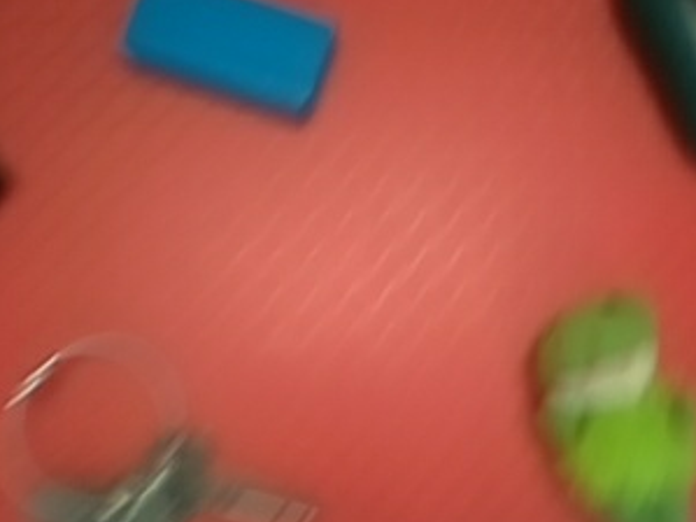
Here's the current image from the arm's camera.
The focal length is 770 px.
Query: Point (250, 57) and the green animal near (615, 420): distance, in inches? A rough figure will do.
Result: 6 in
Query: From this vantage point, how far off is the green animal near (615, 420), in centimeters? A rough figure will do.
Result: 20 cm
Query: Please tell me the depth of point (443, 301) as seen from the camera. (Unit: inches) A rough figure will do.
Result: 9 in
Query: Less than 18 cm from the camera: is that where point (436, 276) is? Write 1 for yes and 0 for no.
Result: 0
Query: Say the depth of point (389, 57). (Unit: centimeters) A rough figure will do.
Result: 24 cm
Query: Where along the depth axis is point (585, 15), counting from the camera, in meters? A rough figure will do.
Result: 0.24 m
